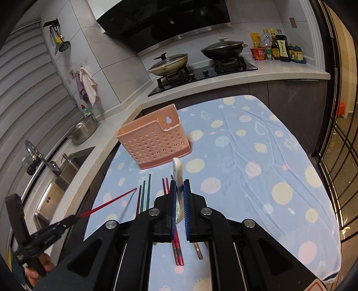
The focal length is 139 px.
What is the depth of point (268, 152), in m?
0.316
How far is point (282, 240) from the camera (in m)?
0.160
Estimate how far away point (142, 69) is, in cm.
117.1
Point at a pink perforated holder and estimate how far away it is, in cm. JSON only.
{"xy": [154, 140], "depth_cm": 38.0}
